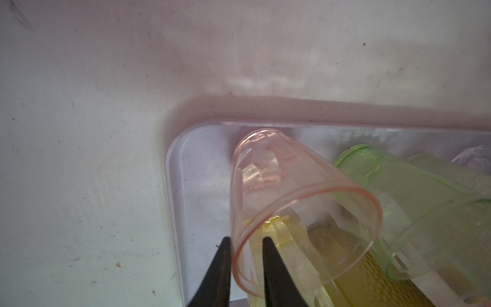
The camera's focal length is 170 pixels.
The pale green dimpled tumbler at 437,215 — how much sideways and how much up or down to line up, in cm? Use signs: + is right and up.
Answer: 10.8, 1.4
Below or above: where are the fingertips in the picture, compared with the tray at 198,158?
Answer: Below
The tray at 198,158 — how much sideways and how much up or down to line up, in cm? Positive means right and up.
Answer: -3.7, 2.3
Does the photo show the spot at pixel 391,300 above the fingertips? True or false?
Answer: False
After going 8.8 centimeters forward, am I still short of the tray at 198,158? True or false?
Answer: False
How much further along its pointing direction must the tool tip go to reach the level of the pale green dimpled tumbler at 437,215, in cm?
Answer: 0.9
